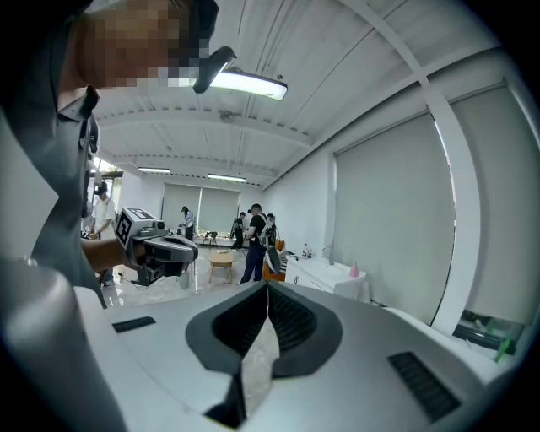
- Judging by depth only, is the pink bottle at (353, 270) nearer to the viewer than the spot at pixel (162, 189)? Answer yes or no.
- Yes.
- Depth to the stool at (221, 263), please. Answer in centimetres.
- 221.9 centimetres.
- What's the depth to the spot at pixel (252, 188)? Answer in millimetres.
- 4777 millimetres.
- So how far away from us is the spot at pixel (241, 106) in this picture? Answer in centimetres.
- 146.4 centimetres.
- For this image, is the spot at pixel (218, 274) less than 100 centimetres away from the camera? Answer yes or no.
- No.
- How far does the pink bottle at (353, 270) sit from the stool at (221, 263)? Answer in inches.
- 83.3 inches.
